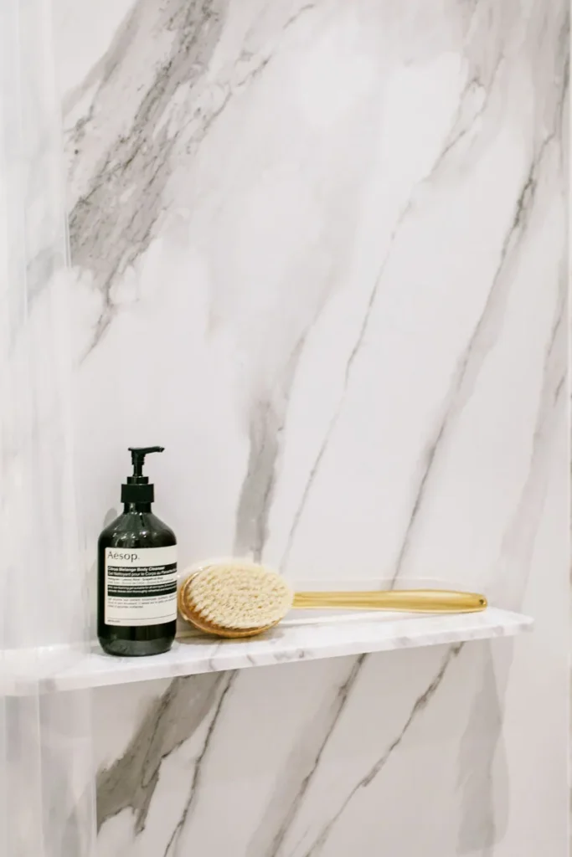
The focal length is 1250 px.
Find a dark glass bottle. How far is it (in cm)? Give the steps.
Pixel: (137, 573)
Opposite edges: (136, 655), (141, 449)
Apparent size = √((141 - 136)² + (655 - 449)²) = 206 px
True size ≈ 20.6 cm
Depth = focal length · true size / apparent size = 1250 · 20.6 / 206 = 125.0 cm
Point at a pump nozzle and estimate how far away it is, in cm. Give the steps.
Pixel: (137, 477)
Opposite edges: (134, 502), (144, 447)
Apparent size = √((144 - 134)² + (502 - 447)²) = 56 px
True size ≈ 5.7 cm
Depth = focal length · true size / apparent size = 1250 · 5.7 / 56 = 127.2 cm
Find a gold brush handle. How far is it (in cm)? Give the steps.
Pixel: (395, 602)
Opposite edges: (294, 600), (486, 603)
Apparent size = √((486 - 294)² + (603 - 600)²) = 192 px
True size ≈ 21.4 cm
Depth = focal length · true size / apparent size = 1250 · 21.4 / 192 = 139.3 cm
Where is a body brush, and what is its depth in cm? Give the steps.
Pixel: (274, 599)
Opposite edges: (178, 597), (485, 602)
Apparent size = √((485 - 178)² + (602 - 597)²) = 307 px
True size ≈ 32.1 cm
Depth = focal length · true size / apparent size = 1250 · 32.1 / 307 = 130.7 cm
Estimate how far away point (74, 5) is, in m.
1.30
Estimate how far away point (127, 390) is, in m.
1.31
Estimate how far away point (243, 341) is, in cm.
136.7
